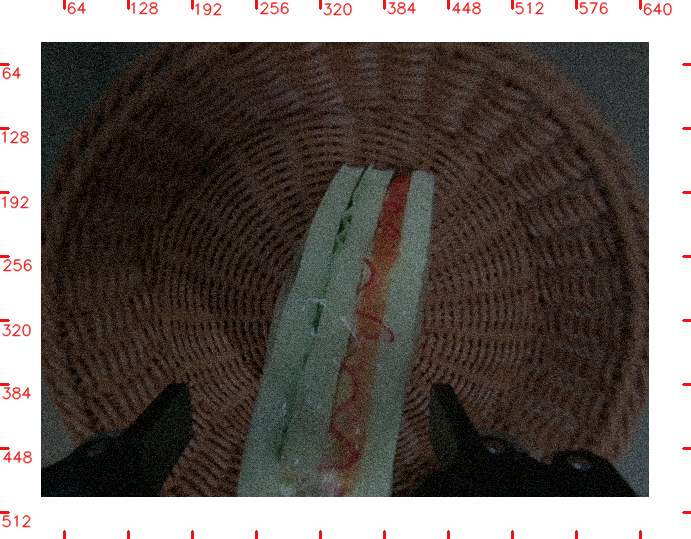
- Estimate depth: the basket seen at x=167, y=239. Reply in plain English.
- The basket seen at x=167, y=239 sits about 23.5 centimeters away.
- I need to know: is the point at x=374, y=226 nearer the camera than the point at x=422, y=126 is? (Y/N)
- Y.
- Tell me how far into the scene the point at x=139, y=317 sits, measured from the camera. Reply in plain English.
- About 23.8 centimeters from the camera.
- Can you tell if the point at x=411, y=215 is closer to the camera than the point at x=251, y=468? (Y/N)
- N.
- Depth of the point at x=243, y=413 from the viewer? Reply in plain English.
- I'd estimate 25.4 centimeters.
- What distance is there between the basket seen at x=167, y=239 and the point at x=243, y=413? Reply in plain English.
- They're about 11.4 centimeters apart.
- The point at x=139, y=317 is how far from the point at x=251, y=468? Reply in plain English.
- Around 14.7 centimeters, point to point.
